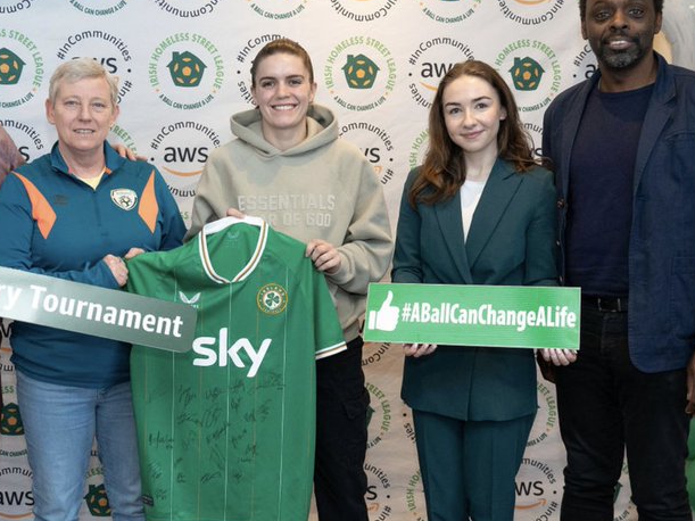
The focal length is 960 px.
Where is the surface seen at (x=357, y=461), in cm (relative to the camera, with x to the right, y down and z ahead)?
(3, 58, 274)

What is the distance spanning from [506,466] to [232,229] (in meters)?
0.98

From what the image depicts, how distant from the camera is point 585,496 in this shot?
265 cm

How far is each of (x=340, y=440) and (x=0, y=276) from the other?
1.03 meters

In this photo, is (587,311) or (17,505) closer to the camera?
(587,311)

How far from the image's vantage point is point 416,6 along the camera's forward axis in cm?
373

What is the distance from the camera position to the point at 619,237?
8.12ft

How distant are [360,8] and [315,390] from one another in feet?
5.63

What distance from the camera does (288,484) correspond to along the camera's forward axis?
2.60m

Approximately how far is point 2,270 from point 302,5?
1792 mm

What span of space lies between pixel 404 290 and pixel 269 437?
1.79ft

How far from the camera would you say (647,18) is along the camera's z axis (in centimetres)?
244

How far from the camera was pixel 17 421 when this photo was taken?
141 inches

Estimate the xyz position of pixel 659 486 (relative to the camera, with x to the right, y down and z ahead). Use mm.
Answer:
(796, 580, 2497)

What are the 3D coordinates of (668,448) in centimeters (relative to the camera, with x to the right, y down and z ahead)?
(81, 48, 249)

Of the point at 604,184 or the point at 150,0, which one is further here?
the point at 150,0

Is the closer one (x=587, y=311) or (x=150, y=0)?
(x=587, y=311)

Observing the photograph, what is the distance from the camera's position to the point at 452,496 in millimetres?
2663

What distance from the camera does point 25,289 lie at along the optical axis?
92.8 inches

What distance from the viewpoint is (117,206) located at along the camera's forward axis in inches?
102

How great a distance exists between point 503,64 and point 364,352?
1250 millimetres
